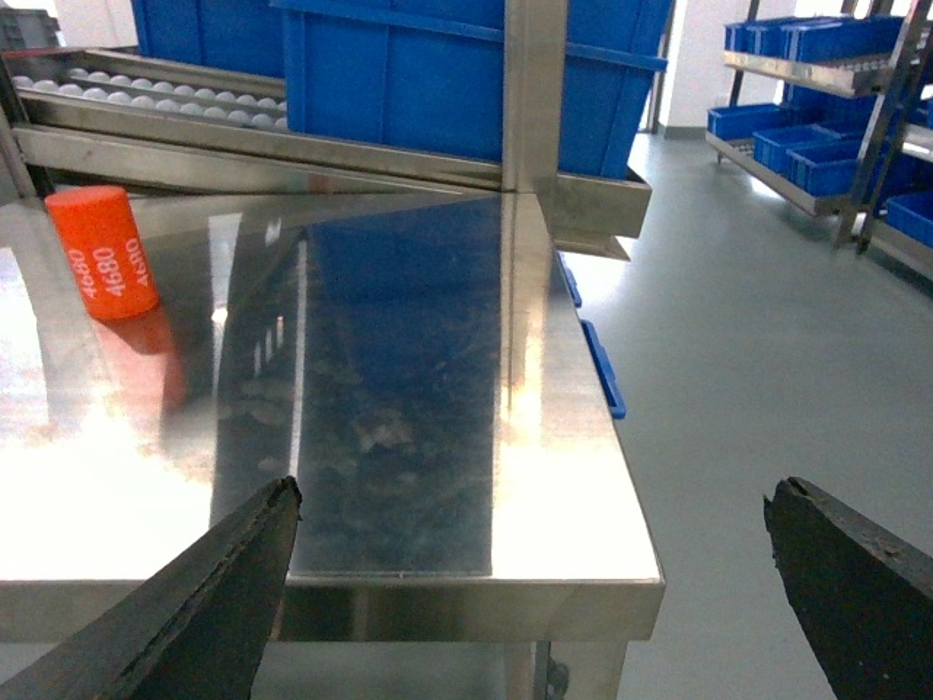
Should you shift left or right to be lined up with the orange round capacitor?
Left.
The orange round capacitor — how far ahead of the fingertips along the approach axis in centimeters? Roughly is fine.
29 centimeters.
